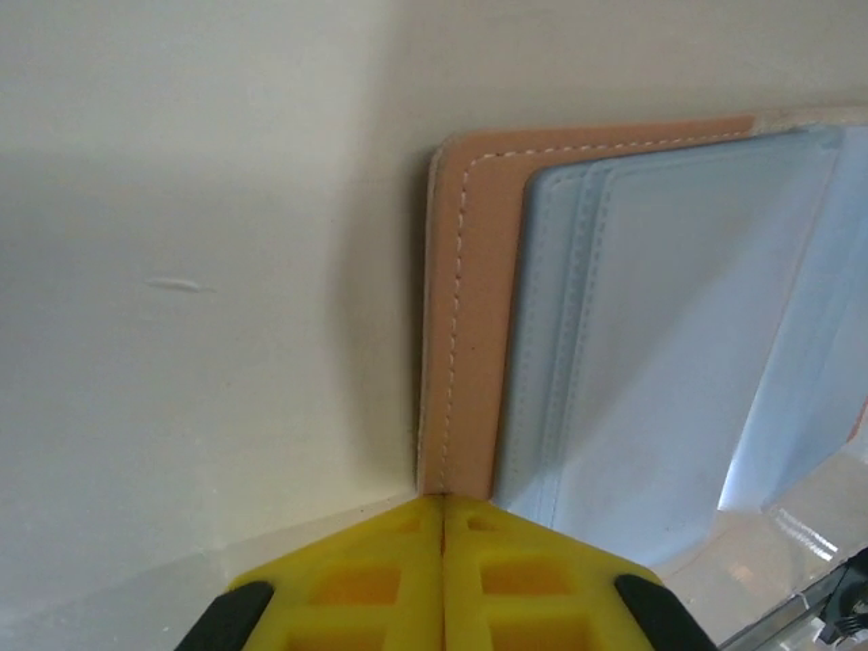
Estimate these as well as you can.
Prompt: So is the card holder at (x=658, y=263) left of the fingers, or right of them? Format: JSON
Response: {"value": "right"}

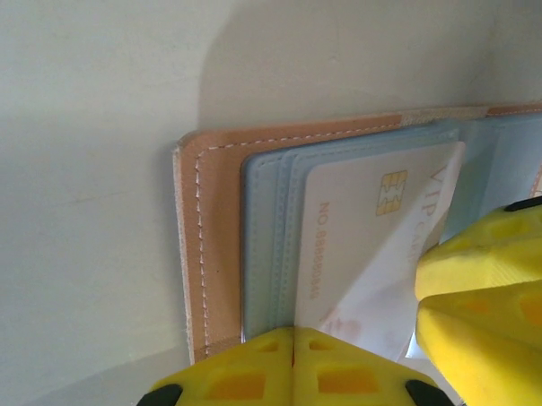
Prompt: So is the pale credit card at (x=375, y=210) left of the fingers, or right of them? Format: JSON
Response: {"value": "right"}

